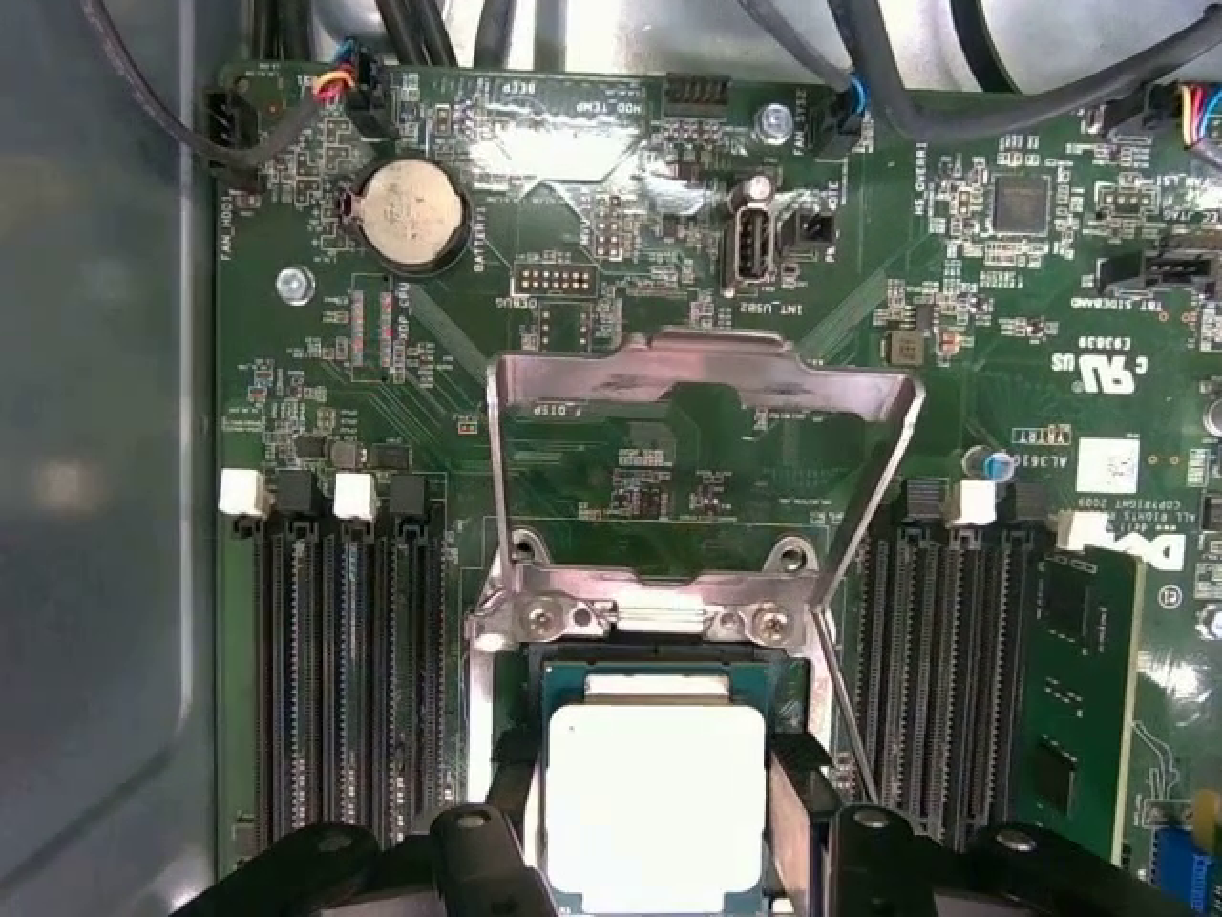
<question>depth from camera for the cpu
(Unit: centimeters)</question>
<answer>14.4 centimetres</answer>
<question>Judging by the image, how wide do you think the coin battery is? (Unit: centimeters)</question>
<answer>2.5 centimetres</answer>
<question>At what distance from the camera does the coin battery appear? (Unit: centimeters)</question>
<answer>14.6 centimetres</answer>
